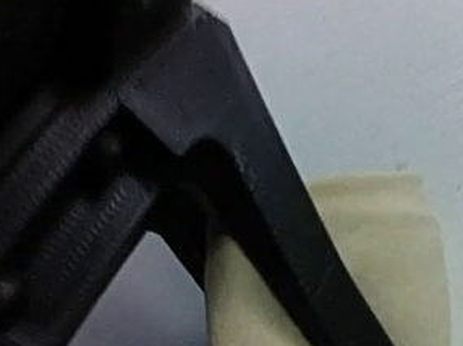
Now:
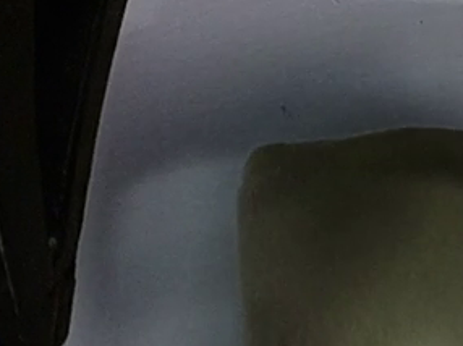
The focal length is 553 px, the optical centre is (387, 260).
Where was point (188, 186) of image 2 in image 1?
[148, 268]
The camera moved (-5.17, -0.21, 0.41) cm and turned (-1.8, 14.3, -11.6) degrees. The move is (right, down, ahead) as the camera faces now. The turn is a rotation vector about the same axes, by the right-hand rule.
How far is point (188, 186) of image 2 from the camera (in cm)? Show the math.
Match in image 1: (148, 268)
Lens distortion: too large to triangulate
Depth ≈ 11.5 cm
